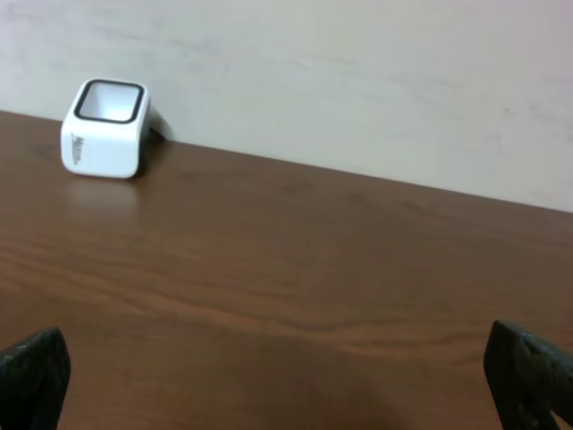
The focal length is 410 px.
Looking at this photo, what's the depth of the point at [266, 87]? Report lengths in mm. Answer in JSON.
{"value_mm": 559}
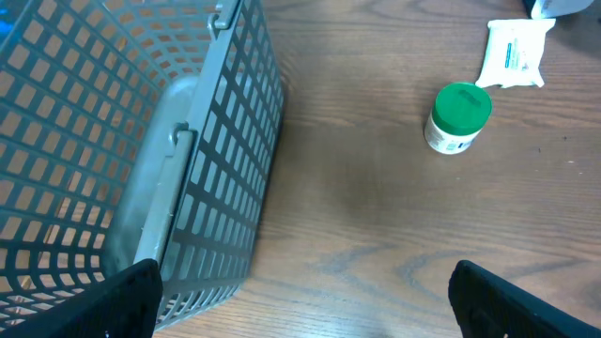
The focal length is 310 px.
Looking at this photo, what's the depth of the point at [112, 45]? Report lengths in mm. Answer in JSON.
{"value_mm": 419}
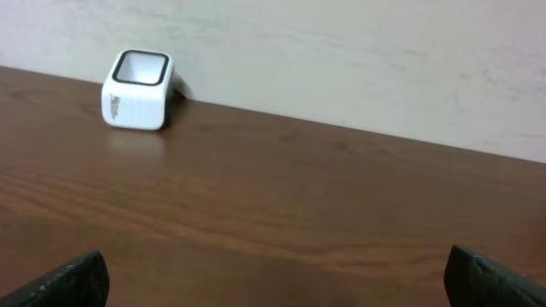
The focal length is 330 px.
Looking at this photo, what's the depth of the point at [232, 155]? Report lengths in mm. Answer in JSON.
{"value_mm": 465}
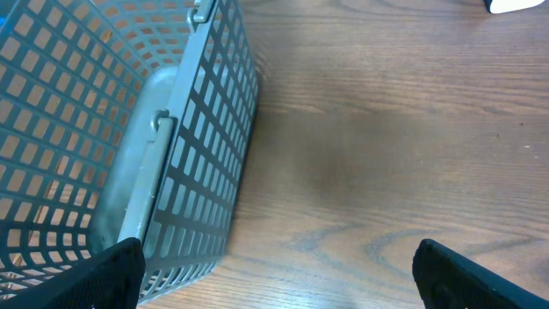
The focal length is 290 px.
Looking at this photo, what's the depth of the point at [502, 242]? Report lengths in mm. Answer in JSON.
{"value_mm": 365}
